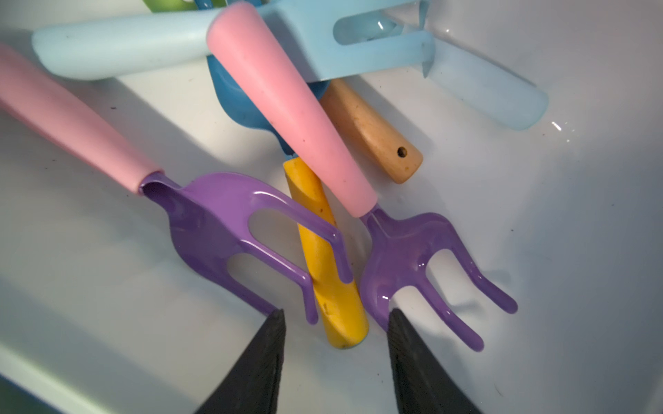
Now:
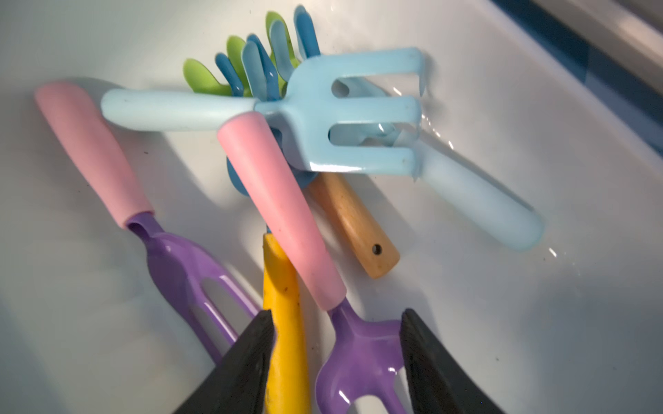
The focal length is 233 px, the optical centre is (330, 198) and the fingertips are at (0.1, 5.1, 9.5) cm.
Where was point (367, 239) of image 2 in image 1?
[390, 145]
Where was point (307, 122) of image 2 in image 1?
[307, 22]
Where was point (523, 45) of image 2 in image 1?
out of view
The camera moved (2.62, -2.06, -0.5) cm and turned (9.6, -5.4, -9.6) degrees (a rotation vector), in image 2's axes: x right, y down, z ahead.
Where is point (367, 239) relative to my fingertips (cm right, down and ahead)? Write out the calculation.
In image 1: (390, 145)
Lens distortion: small
Corrected for the turn = (390, 145) rotated by (-9.6, 5.4, 9.6) degrees = (417, 196)
Parallax in x = 417 - 367 = 50 px
Pixels from centre = 417 - 330 = 87 px
Depth = (focal length * move right - pixels from centre * move ahead) / parallax = (233 * 2.62 - 87 * (-0.5)) / 50 = (610.46 - (-43.5)) / 50 = 653.96 / 50 = 13.1 cm
Right of the camera = (x - centre x) * depth / focal length = (367 - 330) * 13.1 / 233 = 2.1 cm
Down from the camera = (y - centre y) * depth / focal length = (239 - 198) * 13.1 / 233 = 2.3 cm
From the fingertips = (right, down, depth) - fingertips = (2.1, 2.3, 13.1) - (0.1, 5.1, 9.5) = (2.0, -2.8, 3.6) cm
Is that point where the fingertips would close? no
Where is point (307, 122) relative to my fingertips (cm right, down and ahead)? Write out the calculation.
In image 1: (307, 22)
Lens distortion: small
Corrected for the turn = (307, 22) rotated by (-9.6, 5.4, 9.6) degrees = (354, 77)
Parallax in x = 354 - 307 = 47 px
Pixels from centre = 354 - 330 = 24 px
Depth = (focal length * move right - pixels from centre * move ahead) / parallax = (233 * 2.62 - 24 * (-0.5)) / 47 = (610.46 - (-12)) / 47 = 622.46 / 47 = 13.2 cm
Right of the camera: about -1.3 cm
Down from the camera: about -4.0 cm
From the fingertips = (right, down, depth) - fingertips = (-1.3, -4.0, 13.2) - (0.1, 5.1, 9.5) = (-1.4, -9.1, 3.7) cm
Is that point where the fingertips would close? no
